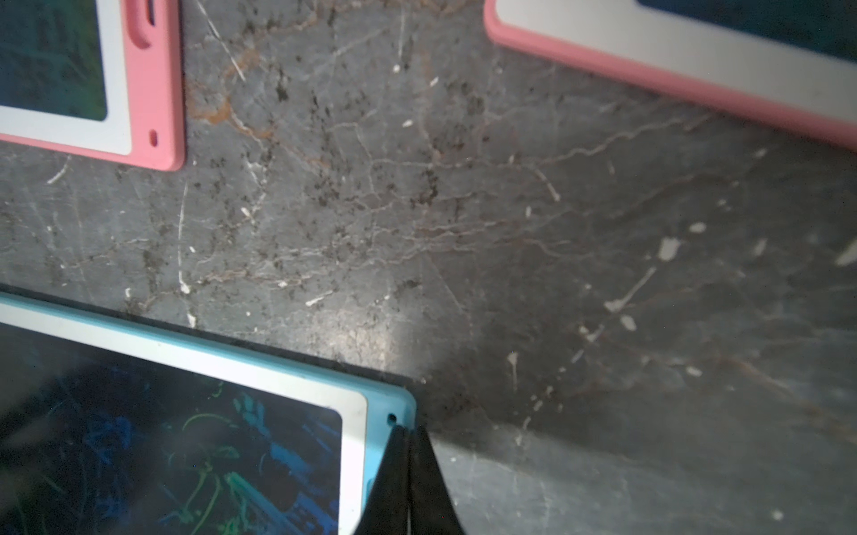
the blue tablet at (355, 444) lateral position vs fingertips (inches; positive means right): -0.9
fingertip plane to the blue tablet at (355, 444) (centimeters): 0.6
